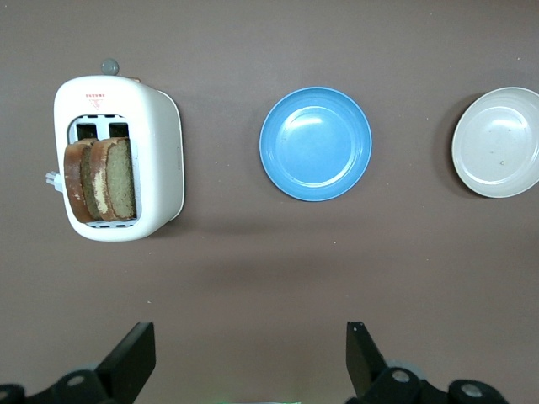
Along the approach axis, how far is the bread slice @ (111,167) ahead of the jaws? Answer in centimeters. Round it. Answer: The gripper's remaining advance to be level with the bread slice @ (111,167) is 23 centimeters.
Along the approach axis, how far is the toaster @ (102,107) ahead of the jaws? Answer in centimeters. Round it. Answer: The gripper's remaining advance to be level with the toaster @ (102,107) is 27 centimeters.
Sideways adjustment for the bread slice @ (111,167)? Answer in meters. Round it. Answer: To line the gripper up with the bread slice @ (111,167), it needs to move 0.18 meters left.
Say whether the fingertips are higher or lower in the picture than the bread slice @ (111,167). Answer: In the picture, the fingertips appear lower than the bread slice @ (111,167).
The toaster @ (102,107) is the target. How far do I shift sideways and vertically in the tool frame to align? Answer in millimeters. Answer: Aligning the claw with the toaster @ (102,107) in the gripper's frame takes 208 millimeters left and 166 millimeters up.
